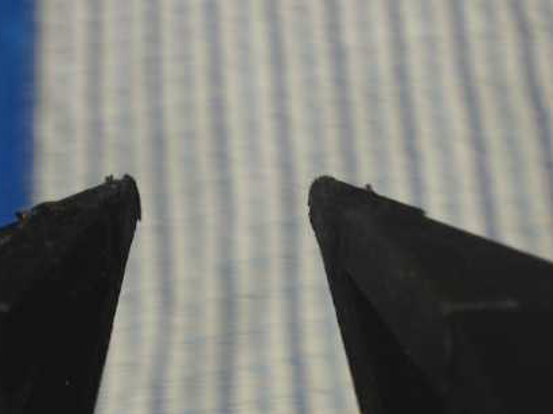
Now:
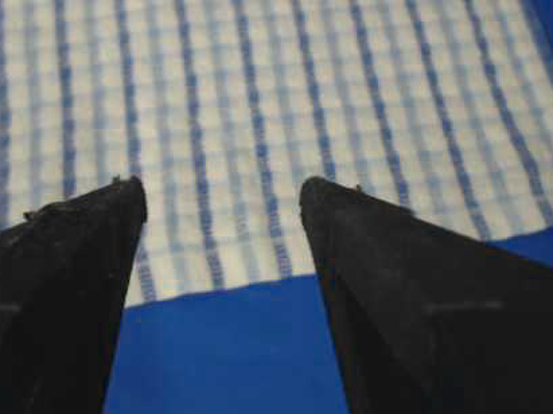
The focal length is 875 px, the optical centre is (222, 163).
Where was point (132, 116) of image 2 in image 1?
[297, 262]
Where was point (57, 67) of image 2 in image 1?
[218, 201]
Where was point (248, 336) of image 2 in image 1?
out of view
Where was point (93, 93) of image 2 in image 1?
[256, 233]
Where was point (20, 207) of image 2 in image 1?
[180, 365]
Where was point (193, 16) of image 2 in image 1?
[364, 143]
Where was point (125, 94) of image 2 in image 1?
[290, 236]
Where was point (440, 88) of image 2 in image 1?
out of view
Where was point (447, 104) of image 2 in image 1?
out of view
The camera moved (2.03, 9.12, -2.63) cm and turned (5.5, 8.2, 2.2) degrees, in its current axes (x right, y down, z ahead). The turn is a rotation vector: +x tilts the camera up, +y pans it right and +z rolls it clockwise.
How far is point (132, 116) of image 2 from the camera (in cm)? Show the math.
In image 1: (297, 262)
Lens distortion: small
Without the rotation = (297, 262) rotated by (-5.5, -8.2, -2.2) degrees = (177, 347)
Parallax in y = 347 - 116 = 231 px
Pixels from centre = 347 - 163 = 184 px
Depth = (focal length * move down - pixels from centre * move ahead) / parallax = (875 * 9.12 - 184 * (-2.63)) / 231 = (7980 - (-483.92)) / 231 = 8463.92 / 231 = 36.6 cm
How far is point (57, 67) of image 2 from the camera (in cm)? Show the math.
In image 1: (218, 201)
Lens distortion: small
Without the rotation = (218, 201) rotated by (-5.5, -8.2, -2.2) degrees = (94, 289)
Parallax in y = 289 - 67 = 222 px
Pixels from centre = 289 - 163 = 126 px
Depth = (focal length * move down - pixels from centre * move ahead) / parallax = (875 * 9.12 - 126 * (-2.63)) / 222 = (7980 - (-331.38)) / 222 = 8311.38 / 222 = 37.4 cm
